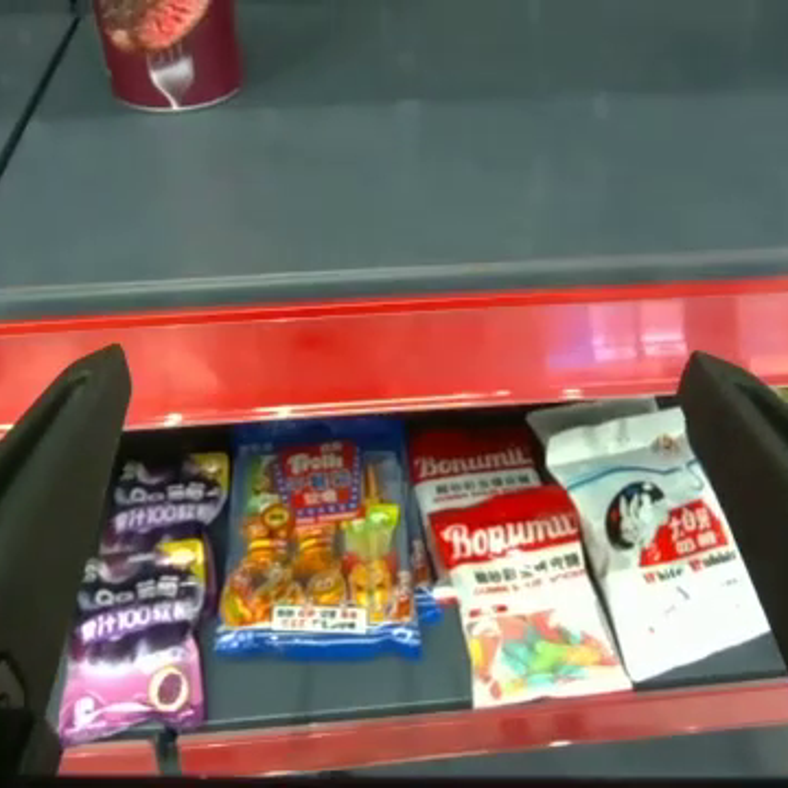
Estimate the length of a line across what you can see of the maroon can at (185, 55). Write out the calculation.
Actual span ≈ 6.1 cm
Edge pixels: (106, 55), (239, 55)
Span in pixels = 239 − 106 = 133 px
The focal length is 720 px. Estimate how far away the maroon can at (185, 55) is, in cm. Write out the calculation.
Distance from the camera = focal length × actual span ÷ span in pixels = 720 × 6.1 ÷ 133 = 33.0 cm
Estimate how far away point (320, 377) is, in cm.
24.7
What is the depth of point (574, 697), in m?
0.560
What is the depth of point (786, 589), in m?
0.098
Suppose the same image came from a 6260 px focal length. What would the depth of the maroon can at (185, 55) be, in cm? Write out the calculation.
Distance from the camera = focal length × actual span ÷ span in pixels = 6260 × 6.1 ÷ 133 = 287.1 cm
